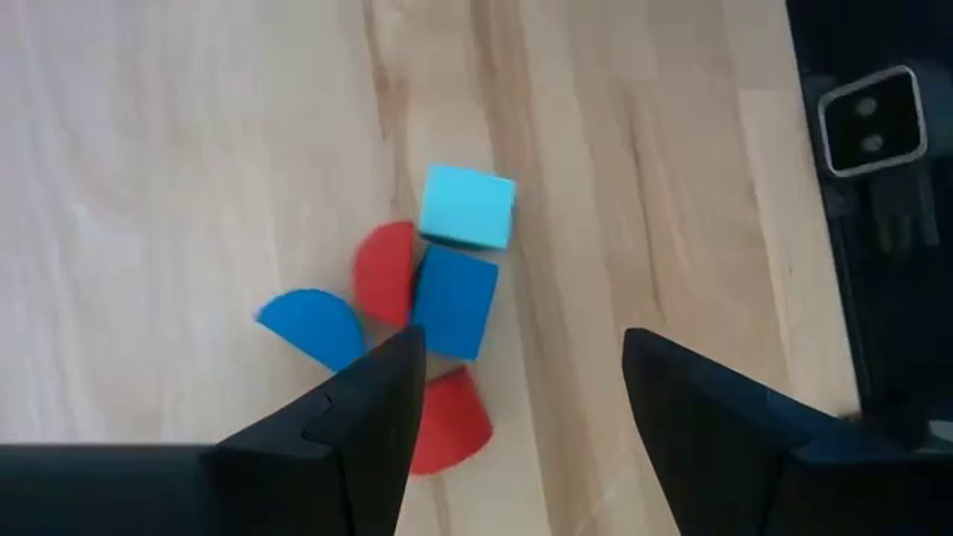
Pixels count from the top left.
Which way, left or right, would I slide the gripper in a photo edit to move it away from the red half-round block located at <381, 280>?
1. left
2. right
2
Would you disagree or agree with calling it a mistake to say the red half-round block located at <381, 280> is left of the gripper from the camera's view?
1. agree
2. disagree
2
